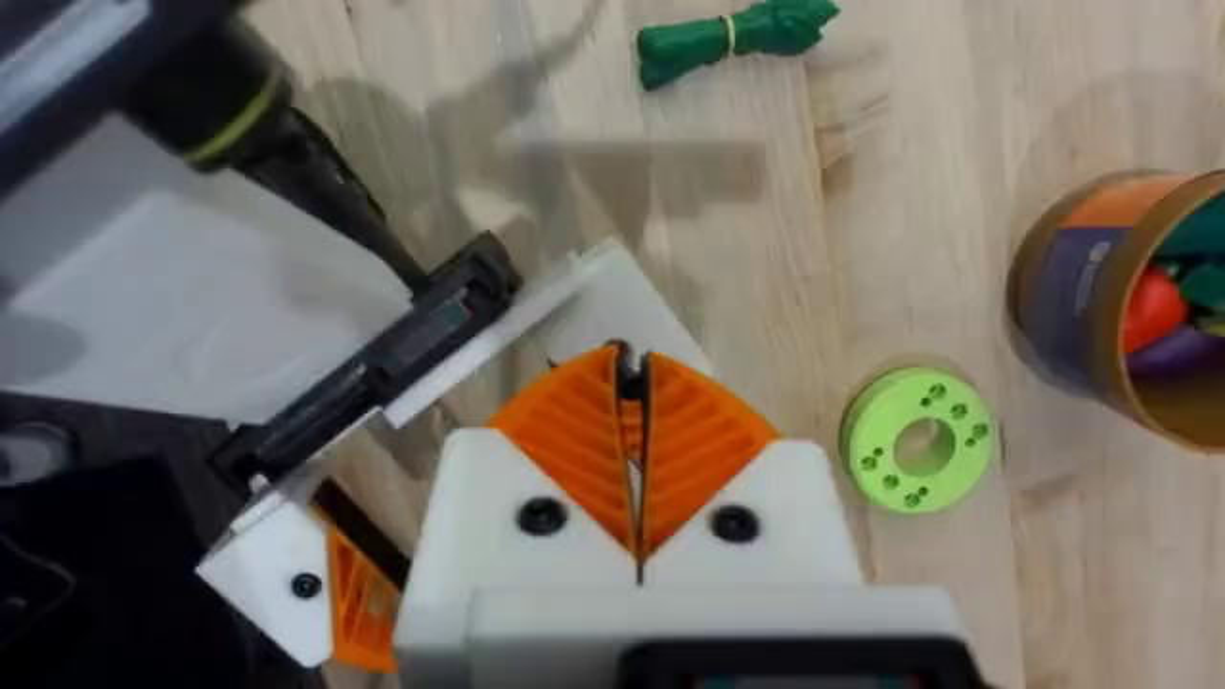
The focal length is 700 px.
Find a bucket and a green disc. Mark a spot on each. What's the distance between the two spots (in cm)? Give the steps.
Bucket: at (1091, 242), depth ≈ 35.0 cm
Green disc: at (915, 439), depth ≈ 42.9 cm
Gap in the image plane ≈ 12.4 cm
Depth gap = 42.9 - 35.0 = 7.9 cm
Distance = √(gap in the image plane² + depth gap²) = √(12.4² + 7.9²) = 14.7 cm
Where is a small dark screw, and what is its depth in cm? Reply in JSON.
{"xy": [542, 513], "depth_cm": 13.9}
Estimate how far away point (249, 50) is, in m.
0.10
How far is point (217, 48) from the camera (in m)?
0.10
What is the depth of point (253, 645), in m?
1.33
